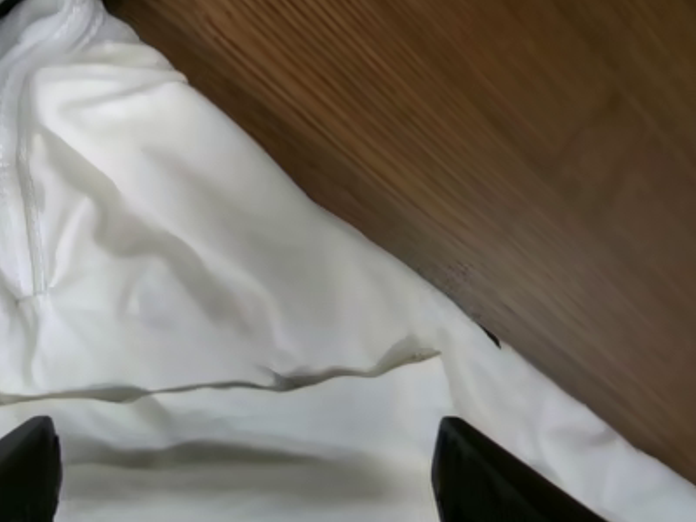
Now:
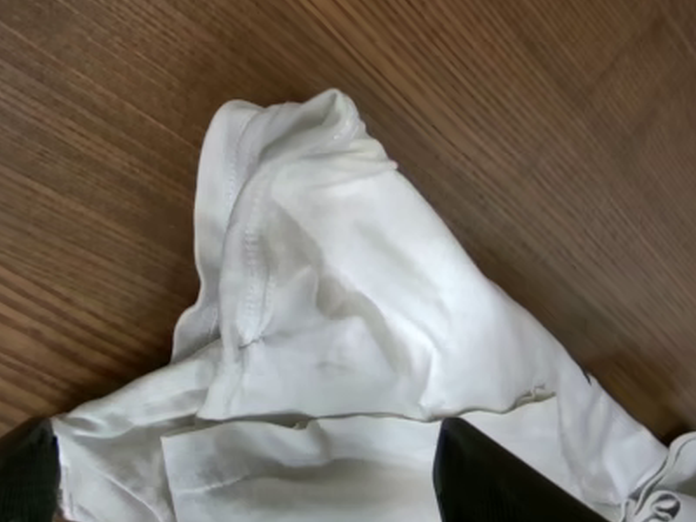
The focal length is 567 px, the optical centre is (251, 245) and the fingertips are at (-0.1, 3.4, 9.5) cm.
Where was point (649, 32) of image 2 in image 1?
[607, 105]
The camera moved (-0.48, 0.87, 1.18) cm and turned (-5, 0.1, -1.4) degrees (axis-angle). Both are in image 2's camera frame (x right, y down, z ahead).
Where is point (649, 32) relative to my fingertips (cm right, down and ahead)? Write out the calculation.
In image 1: (607, 105)
Lens distortion: small
With the camera's turn undone = (607, 105) rotated by (5, -0.1, 1.4) degrees = (619, 60)
Disparity in x = 619 - 649 = -30 px
Pixels from centre = 619 - 251 = 368 px
Depth = (focal length × move right - pixels from centre × move ahead) / disparity = (567 × (-0.48) - 368 × 1.18) / (-30) = (-272.16 - 434.24) / (-30) = -706.4 / (-30) = 23.5 cm
Right of the camera ≈ 16.7 cm
Down from the camera ≈ -9.0 cm
Offset = (right, down, depth) - fingertips = (16.7, -9.0, 23.5) - (-0.1, 3.4, 9.5) = (16.8, -12.4, 14.0) cm
Between the fingers? no
